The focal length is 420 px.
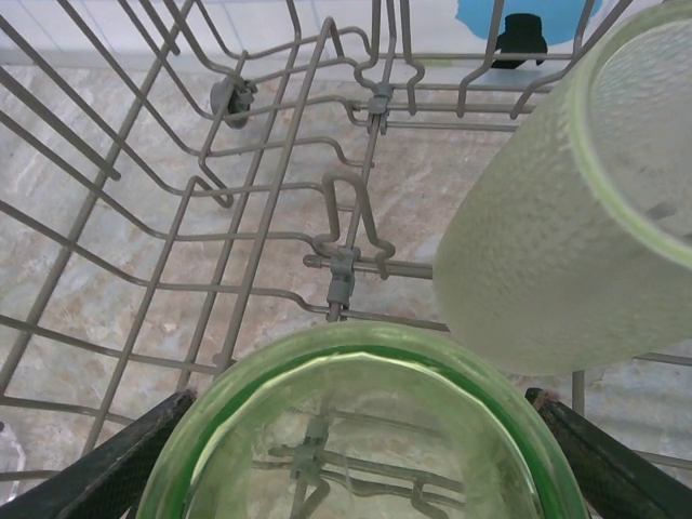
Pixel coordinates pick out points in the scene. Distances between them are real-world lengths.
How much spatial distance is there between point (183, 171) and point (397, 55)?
0.577 ft

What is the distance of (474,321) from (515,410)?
0.066 m

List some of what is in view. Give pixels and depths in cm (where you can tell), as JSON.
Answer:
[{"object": "translucent green tumbler", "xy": [357, 433]}, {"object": "frosted pale green cup", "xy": [562, 216], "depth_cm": 8.3}]

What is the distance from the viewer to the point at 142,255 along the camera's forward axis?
28.4 centimetres

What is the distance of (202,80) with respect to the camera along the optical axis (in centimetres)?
35.1

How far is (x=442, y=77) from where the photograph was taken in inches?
12.13

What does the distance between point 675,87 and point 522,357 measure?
92mm

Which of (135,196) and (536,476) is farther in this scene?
(135,196)

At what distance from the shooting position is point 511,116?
26.6cm

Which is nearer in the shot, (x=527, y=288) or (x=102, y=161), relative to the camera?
(x=527, y=288)

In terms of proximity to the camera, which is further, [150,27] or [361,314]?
[150,27]

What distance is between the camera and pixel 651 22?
8.1 cm

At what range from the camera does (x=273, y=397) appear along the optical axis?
0.286 feet

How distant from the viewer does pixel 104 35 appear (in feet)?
1.315

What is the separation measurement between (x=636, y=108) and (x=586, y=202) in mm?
23

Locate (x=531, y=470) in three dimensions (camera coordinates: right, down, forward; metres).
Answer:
(0.035, 0.041, 0.081)

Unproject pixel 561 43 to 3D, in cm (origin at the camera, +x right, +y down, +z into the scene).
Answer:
(14.9, -15.3, 29.5)

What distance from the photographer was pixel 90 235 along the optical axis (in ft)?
0.982
